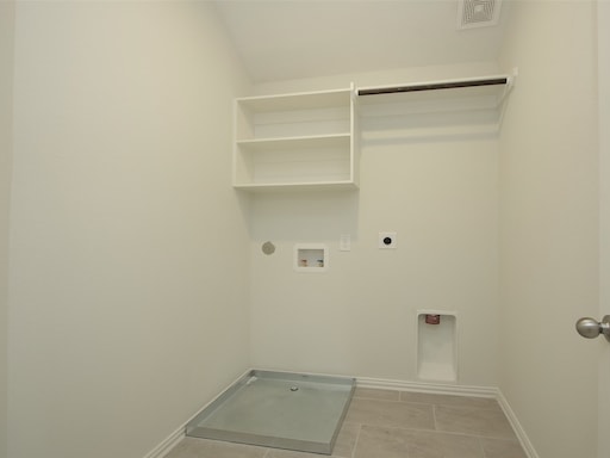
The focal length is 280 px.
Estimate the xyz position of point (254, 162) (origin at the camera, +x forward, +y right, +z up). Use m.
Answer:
(2.40, -0.40, 0.55)

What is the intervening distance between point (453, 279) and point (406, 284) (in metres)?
0.33

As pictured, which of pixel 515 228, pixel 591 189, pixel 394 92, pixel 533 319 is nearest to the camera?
pixel 591 189

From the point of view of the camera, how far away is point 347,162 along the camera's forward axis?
7.17ft

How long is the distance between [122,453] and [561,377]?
1865mm

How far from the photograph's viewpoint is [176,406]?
1595 millimetres

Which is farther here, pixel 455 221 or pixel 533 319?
pixel 455 221

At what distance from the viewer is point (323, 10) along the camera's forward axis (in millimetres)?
1847

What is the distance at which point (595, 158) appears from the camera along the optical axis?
2.70 feet

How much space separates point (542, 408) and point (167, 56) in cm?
250

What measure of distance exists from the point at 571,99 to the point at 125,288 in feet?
6.44

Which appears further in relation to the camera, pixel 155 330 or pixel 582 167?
pixel 155 330

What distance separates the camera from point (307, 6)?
1.85 m

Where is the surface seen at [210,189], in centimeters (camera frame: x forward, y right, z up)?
(189, -60, 26)

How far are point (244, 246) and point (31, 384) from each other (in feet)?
4.65

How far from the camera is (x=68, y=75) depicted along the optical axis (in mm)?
1105

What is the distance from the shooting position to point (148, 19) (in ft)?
4.66

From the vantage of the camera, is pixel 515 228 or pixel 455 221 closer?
pixel 515 228

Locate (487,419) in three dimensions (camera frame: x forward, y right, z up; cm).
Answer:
(162, 114, -117)

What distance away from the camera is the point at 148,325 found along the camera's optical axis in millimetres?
1429

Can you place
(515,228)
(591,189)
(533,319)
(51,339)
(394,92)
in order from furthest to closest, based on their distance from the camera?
(394,92) > (515,228) > (533,319) > (51,339) > (591,189)

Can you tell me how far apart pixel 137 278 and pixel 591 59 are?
196 centimetres

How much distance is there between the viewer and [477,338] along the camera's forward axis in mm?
1884
